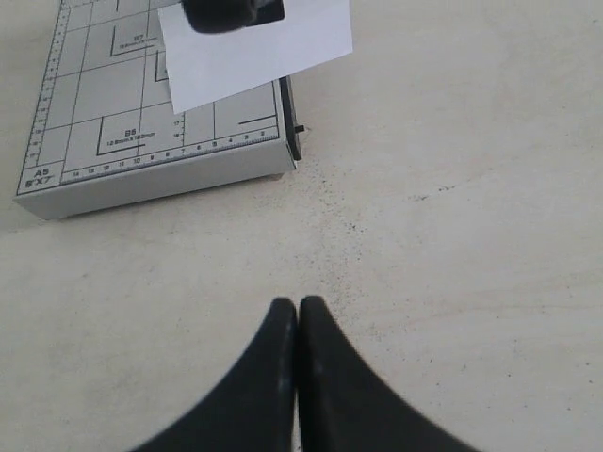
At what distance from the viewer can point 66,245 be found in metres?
0.32

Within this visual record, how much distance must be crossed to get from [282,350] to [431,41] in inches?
11.99

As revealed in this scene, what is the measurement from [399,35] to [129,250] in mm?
245

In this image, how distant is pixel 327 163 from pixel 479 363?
14.8 cm

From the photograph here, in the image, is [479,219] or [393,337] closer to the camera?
[393,337]

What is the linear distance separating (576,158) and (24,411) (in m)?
0.35

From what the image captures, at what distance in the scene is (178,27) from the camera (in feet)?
1.13

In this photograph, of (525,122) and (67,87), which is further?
(67,87)

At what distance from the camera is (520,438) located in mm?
210

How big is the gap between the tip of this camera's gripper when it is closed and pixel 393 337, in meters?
0.14

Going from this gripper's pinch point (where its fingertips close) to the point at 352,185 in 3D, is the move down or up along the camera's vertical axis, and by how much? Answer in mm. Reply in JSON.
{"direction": "up", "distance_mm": 46}

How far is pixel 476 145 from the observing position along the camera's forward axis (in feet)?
0.94

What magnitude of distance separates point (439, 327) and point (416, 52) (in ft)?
0.65

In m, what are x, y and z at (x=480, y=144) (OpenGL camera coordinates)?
(0.111, 0.038, -0.287)

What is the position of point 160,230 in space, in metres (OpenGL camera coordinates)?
(-0.092, -0.016, -0.307)

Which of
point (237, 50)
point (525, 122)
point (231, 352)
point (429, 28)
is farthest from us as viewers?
point (429, 28)

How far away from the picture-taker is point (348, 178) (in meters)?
0.30

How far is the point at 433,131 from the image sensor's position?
0.30 m

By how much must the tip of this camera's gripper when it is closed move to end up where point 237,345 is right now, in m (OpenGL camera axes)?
(-0.034, -0.045, -0.138)

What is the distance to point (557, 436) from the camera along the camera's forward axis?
207 millimetres

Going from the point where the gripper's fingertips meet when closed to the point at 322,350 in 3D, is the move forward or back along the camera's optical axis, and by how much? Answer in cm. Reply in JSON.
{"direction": "back", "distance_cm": 3.1}

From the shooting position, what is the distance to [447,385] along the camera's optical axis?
22.6cm

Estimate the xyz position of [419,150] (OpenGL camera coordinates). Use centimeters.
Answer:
(7.6, 3.6, -29.5)

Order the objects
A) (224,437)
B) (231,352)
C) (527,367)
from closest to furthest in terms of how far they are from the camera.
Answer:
(224,437), (527,367), (231,352)

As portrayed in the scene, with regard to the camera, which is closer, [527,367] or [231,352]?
[527,367]

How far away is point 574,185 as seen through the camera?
0.860 ft

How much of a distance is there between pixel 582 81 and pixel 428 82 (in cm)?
9.3
